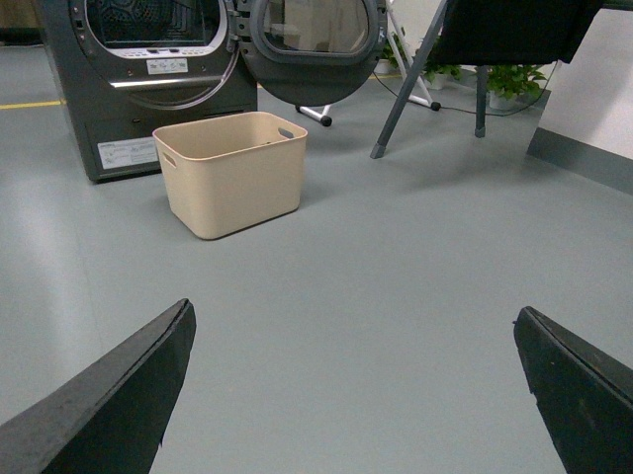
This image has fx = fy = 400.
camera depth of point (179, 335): 90 millimeters.
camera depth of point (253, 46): 1234 millimeters.
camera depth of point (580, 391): 79 millimeters.
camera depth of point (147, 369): 77 millimeters.
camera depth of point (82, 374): 71 millimeters.
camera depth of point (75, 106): 1085 millimeters.
